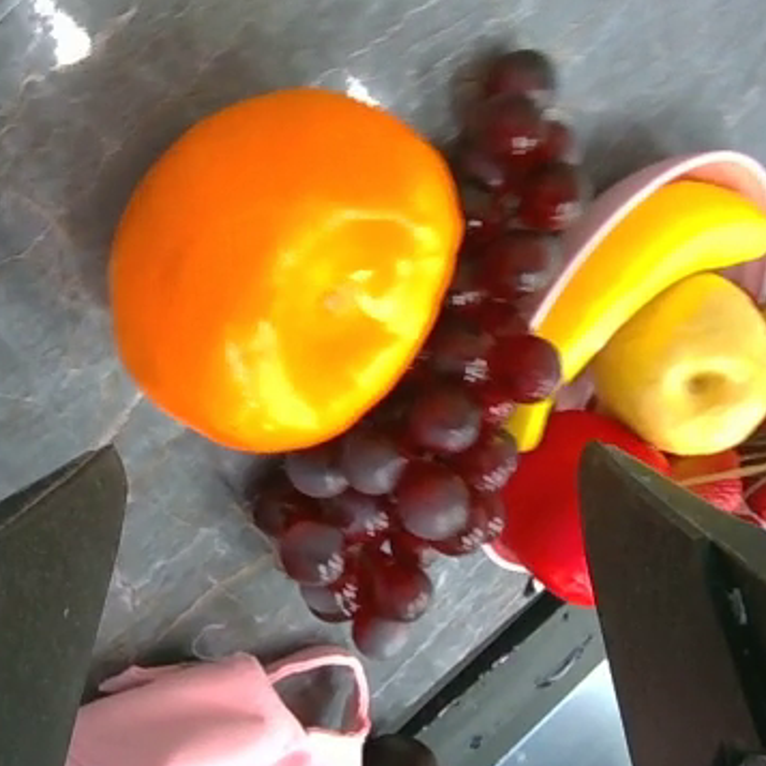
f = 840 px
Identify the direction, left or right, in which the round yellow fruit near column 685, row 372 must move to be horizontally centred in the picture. left
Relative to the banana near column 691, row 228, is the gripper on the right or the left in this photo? left
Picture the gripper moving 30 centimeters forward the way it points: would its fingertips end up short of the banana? no
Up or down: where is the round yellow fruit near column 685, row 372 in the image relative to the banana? down
